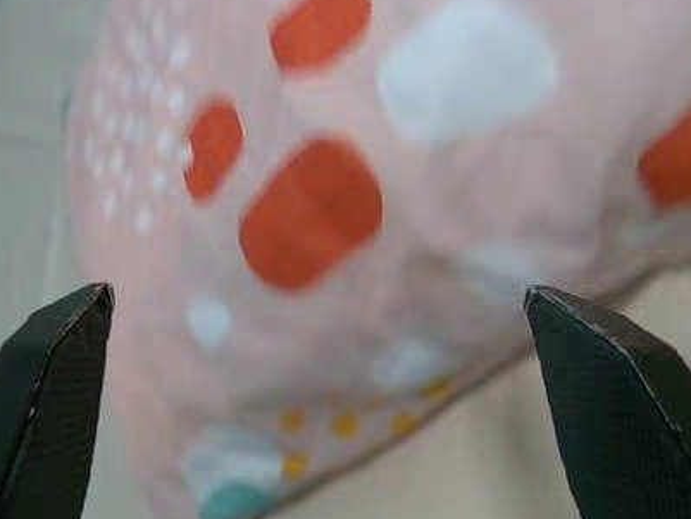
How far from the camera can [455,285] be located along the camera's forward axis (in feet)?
0.793

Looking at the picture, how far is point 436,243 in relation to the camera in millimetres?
235

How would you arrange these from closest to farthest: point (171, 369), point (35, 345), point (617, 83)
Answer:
point (35, 345) → point (617, 83) → point (171, 369)

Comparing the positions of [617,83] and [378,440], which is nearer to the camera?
[617,83]

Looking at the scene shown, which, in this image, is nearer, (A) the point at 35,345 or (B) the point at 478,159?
(A) the point at 35,345

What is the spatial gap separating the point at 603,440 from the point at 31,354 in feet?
0.237

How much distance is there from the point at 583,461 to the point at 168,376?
0.217 metres

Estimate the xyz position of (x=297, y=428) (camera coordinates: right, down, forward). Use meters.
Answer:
(-0.020, 0.068, 0.287)

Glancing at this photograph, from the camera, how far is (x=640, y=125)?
0.216 metres

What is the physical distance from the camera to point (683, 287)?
0.955ft

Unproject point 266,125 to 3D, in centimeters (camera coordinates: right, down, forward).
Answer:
(-3.0, -5.1, 25.8)

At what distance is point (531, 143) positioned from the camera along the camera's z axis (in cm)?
22.2

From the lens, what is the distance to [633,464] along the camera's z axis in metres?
0.088

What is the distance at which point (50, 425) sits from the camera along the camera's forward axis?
78mm

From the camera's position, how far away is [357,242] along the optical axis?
0.794 ft

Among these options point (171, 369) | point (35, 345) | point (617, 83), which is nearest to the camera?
point (35, 345)

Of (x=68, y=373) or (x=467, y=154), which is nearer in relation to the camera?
(x=68, y=373)

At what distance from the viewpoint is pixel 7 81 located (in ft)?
2.542

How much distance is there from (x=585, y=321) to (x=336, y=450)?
0.700 feet

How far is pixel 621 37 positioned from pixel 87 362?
0.183m

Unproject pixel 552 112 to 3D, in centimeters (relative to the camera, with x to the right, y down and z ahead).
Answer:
(6.2, -4.5, 21.9)

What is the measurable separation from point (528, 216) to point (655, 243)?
1.90 inches

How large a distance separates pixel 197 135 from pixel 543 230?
0.472ft
